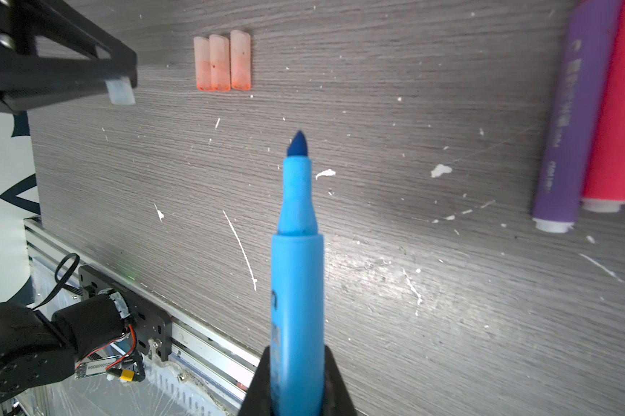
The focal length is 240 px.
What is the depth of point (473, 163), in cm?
14.3
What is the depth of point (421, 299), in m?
0.17
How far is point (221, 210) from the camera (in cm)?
24.1
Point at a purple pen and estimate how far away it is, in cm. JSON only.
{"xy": [568, 143], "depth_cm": 11.4}
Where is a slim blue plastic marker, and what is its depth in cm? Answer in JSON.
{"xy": [298, 242], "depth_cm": 6.3}
